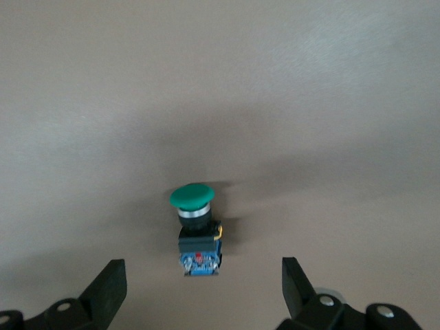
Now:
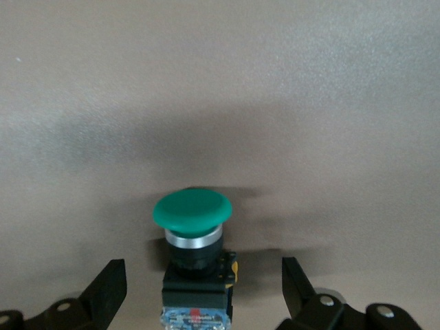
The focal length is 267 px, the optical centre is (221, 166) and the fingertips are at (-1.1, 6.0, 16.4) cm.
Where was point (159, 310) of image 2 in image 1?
[177, 255]
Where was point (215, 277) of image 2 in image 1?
[208, 233]
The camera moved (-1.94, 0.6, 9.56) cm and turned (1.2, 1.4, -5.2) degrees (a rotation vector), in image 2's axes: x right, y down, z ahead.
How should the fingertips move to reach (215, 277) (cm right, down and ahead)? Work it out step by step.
Match in image 1: (208, 233)
Lens distortion: small
Corrected for the turn = (208, 233) rotated by (-1.2, -1.4, 5.2) degrees = (195, 237)
Disparity in y = 237 - 277 = -40 px
Pixels from centre = 237 - 166 = 71 px
Depth = (focal length * move down - pixels from centre * move ahead) / disparity = (267 * 0.6 - 71 * 9.56) / (-40) = (160.2 - 678.76) / (-40) = -518.56 / (-40) = 13.0 cm
Right of the camera = (x - centre x) * depth / focal length = (215 - 221) * 13.0 / 267 = -0.3 cm
Down from the camera = (y - centre y) * depth / focal length = (277 - 166) * 13.0 / 267 = 5.4 cm
Offset = (right, down, depth) - fingertips = (-0.3, 5.4, 13.0) - (-1.1, 6.0, 16.4) = (0.8, -0.6, -3.4) cm
Between the fingers? maybe
